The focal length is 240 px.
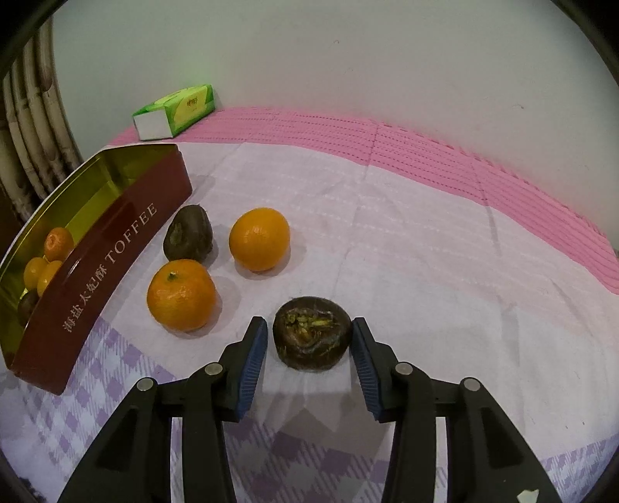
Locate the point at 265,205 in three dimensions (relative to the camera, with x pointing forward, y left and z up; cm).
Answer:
(18.8, 3.4, 4.6)

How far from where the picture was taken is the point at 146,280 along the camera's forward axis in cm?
14.1

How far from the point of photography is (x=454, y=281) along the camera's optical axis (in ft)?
0.476

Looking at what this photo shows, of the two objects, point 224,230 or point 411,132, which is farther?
point 411,132

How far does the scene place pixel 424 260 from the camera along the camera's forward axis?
15.6cm

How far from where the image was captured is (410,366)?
7.5cm

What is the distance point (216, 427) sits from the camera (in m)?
0.050

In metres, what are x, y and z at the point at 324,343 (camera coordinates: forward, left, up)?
(0.102, -0.008, -0.036)

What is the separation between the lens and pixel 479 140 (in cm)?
26.0

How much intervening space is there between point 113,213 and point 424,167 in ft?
1.006

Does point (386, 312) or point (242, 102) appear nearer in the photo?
point (386, 312)

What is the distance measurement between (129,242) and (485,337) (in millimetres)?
260

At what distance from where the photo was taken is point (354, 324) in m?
0.109

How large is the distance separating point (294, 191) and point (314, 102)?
0.231 meters

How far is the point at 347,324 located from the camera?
0.356 feet

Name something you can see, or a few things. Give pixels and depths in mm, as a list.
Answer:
- gold toffee tin (116, 236): 129 mm
- dark wrinkled round fruit (312, 332): 103 mm
- pink-and-lilac cloth (426, 252): 161 mm

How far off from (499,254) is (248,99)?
436 millimetres

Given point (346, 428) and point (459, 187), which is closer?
point (346, 428)
